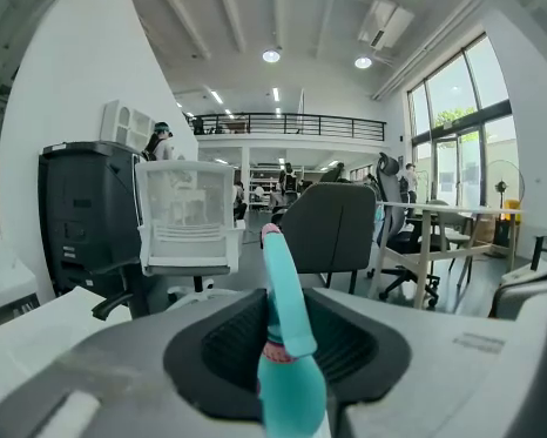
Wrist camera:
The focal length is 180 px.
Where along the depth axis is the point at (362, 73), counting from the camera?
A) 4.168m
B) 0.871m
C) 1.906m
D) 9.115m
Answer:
A
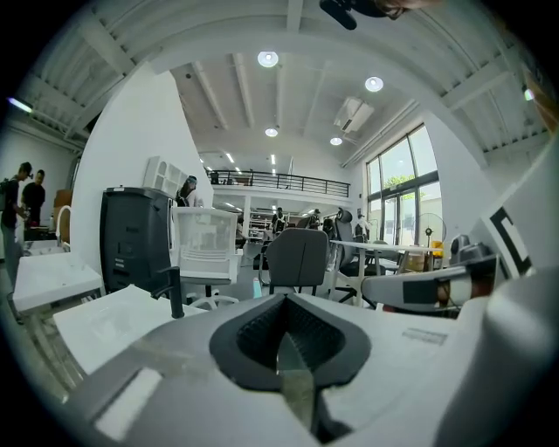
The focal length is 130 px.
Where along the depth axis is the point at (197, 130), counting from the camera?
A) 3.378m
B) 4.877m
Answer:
B
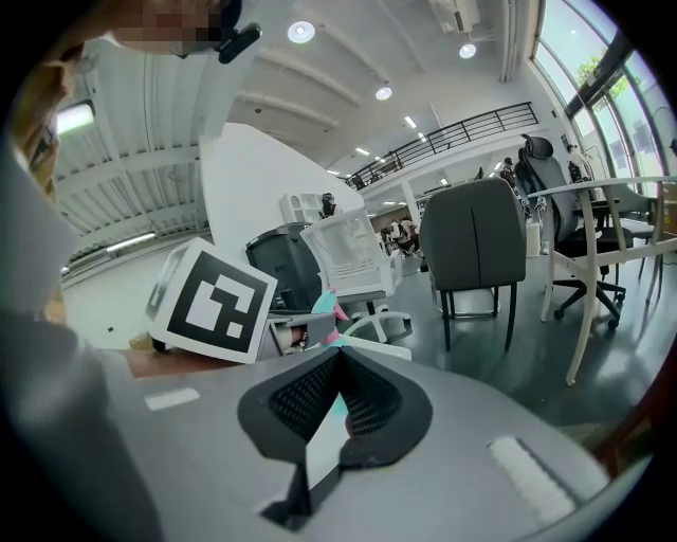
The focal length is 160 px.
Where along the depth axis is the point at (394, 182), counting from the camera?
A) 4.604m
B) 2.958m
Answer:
A
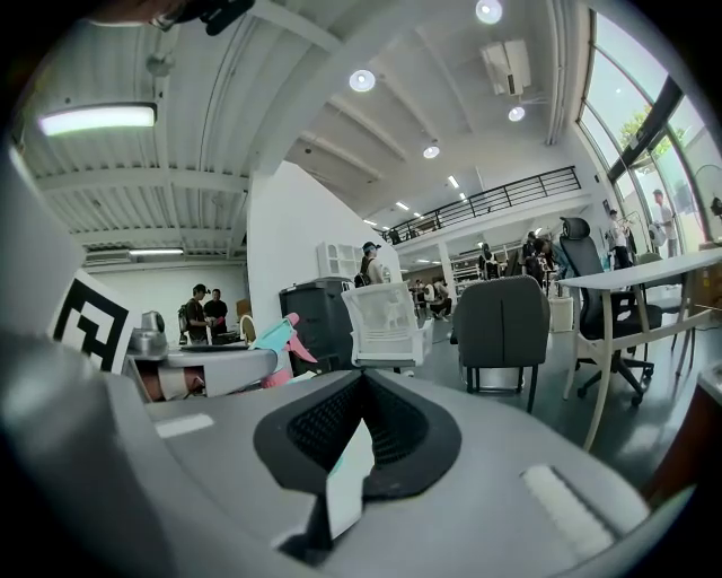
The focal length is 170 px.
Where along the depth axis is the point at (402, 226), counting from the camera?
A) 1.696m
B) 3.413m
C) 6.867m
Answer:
C
